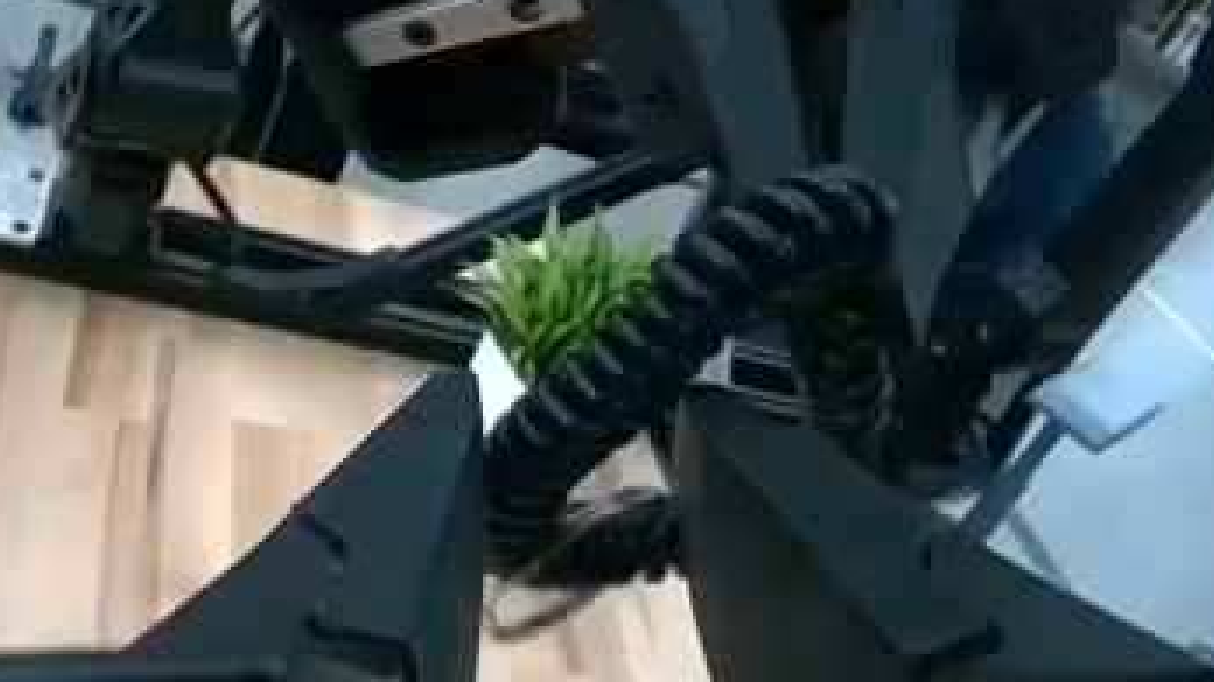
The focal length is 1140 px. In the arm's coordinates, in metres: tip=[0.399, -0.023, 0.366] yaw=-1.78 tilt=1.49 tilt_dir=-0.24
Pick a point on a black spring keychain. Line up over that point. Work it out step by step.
Black spring keychain: at (711, 306)
Spot straight below the gripper: (597, 428)
Gap right in the picture ≈ 0.005 m
Gap up in the picture ≈ 0.001 m
Picture right, in the arm's axes = (cos(yaw), sin(yaw)) = (cos(-1.78), sin(-1.78)) = (-0.208, -0.978)
Picture up, in the arm's axes = (-sin(yaw), cos(yaw)) = (0.978, -0.208)
Move = gap right · picture right + gap up · picture up = 0.005 · (-0.208, -0.978) + 0.001 · (0.978, -0.208) = (0.000, -0.005) m
Target = tip + move = (0.399, -0.023) + (0.000, -0.005) = (0.399, -0.028) m
Distance to move = √(0.000² + (-0.005)²) = 0.005 m
Lined up before the move (within 0.02 m)? 0.005 < 0.02, so yes
